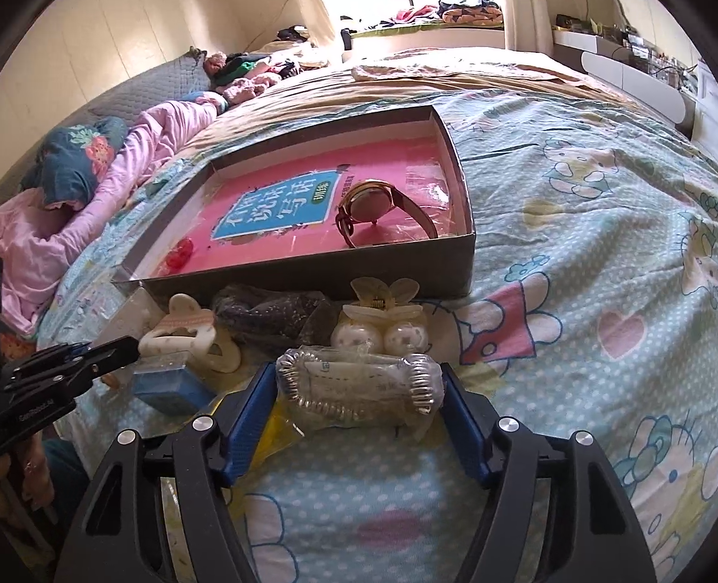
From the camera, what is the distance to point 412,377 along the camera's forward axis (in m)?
0.098

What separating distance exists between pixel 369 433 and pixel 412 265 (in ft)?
0.251

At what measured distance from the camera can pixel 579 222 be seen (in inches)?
5.71

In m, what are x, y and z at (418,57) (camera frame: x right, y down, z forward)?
(0.268, -1.051, 0.921)

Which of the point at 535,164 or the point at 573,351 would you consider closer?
the point at 573,351

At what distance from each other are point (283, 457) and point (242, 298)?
0.273ft

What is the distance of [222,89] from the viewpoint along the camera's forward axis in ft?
4.993

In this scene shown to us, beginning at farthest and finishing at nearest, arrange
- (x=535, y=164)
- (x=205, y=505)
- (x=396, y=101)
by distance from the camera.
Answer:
(x=396, y=101) → (x=535, y=164) → (x=205, y=505)

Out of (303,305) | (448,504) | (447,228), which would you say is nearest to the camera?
(448,504)

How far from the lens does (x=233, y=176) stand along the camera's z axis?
343mm

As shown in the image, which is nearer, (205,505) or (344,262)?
(205,505)

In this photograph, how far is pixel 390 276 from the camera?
13.4cm

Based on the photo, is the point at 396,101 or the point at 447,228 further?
the point at 396,101

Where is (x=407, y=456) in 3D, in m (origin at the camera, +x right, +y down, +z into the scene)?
(0.019, 0.065, 0.096)

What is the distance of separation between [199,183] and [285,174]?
130 mm

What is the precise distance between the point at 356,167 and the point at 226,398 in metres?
0.239

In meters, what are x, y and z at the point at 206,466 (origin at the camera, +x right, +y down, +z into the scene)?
(-0.039, 0.045, 0.055)

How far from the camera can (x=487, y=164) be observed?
214mm

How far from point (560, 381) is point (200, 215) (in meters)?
0.371

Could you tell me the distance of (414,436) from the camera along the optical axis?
0.332ft

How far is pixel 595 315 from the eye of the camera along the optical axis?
107 millimetres

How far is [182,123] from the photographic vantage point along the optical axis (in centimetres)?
81.5

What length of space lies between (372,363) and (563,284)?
0.110 metres
